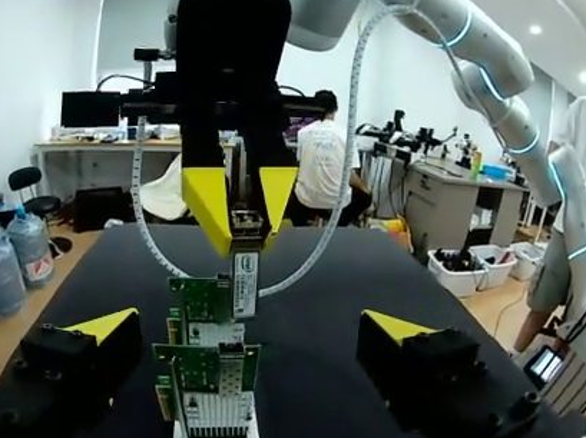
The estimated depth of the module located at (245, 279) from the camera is 5.9 inches.
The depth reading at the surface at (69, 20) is 73.9 inches.
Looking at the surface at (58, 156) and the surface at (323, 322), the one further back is the surface at (58, 156).
